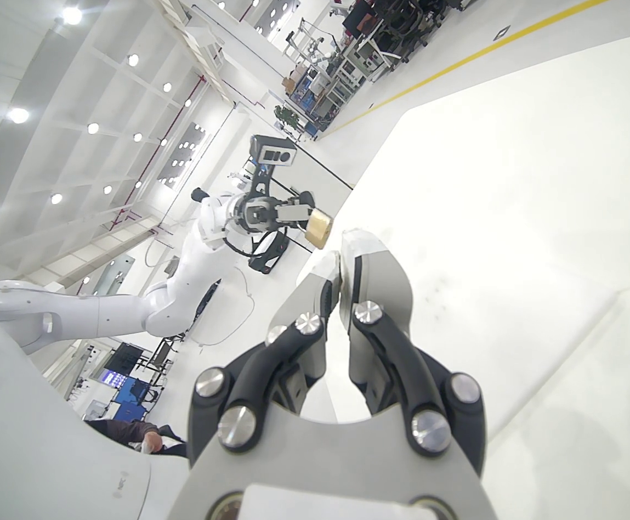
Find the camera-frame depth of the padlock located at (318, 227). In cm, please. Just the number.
33.0
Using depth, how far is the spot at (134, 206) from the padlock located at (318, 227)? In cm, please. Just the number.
699.8
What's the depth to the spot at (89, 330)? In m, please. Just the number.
0.540
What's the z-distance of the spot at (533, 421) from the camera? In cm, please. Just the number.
18.1
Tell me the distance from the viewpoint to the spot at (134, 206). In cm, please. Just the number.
587.6
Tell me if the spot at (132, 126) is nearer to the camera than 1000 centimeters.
Yes.
